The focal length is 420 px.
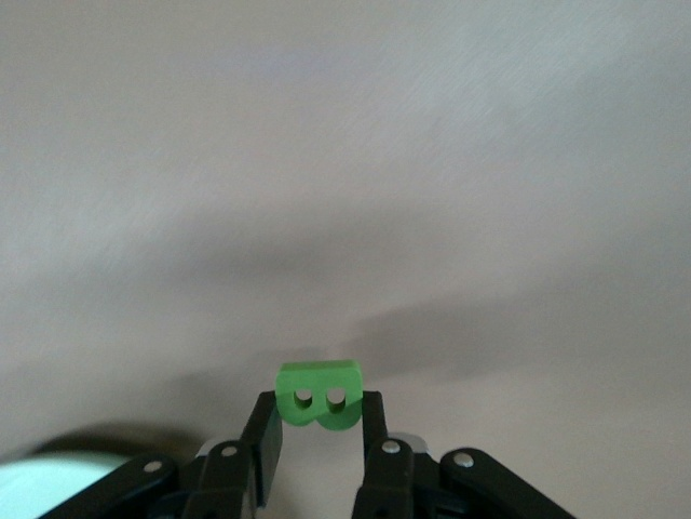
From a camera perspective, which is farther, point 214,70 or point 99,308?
point 99,308

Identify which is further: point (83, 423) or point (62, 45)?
point (83, 423)

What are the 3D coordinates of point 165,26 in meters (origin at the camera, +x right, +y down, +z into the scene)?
(-0.076, -0.098, 0.173)

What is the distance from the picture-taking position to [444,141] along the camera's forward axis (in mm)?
175

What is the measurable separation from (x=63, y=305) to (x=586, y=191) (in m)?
0.247

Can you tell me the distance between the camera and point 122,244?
0.194m

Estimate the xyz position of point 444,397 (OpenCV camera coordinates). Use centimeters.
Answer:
(4.6, 6.5, 19.8)

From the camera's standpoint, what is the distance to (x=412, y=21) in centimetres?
16.7

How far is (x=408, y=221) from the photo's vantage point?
0.600 ft

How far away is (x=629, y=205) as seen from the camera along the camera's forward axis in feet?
0.574

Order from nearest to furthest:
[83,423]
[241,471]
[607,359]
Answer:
[241,471] → [607,359] → [83,423]

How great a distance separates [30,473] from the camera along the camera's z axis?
7.85 inches

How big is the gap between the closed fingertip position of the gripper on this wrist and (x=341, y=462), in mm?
61

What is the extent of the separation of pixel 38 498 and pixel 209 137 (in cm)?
20.9

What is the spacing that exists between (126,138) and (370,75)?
0.110 metres

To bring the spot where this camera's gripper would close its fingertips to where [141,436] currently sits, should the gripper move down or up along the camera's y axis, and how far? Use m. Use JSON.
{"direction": "down", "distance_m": 0.030}

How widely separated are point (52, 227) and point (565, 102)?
234mm

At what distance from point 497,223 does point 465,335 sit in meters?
0.053

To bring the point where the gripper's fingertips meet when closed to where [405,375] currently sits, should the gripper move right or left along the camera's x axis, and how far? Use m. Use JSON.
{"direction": "right", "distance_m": 0.038}

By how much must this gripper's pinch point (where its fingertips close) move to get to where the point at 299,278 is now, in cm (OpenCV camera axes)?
(-1.1, -5.2, 2.7)

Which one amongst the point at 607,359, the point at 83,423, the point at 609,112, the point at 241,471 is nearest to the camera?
the point at 241,471

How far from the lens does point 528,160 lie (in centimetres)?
17.4

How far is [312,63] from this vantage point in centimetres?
17.2

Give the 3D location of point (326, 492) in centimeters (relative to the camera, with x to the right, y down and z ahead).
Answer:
(-1.1, 11.9, 21.3)

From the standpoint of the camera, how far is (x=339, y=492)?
0.698 feet

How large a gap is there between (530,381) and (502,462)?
0.145 ft

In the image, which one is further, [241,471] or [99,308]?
[99,308]
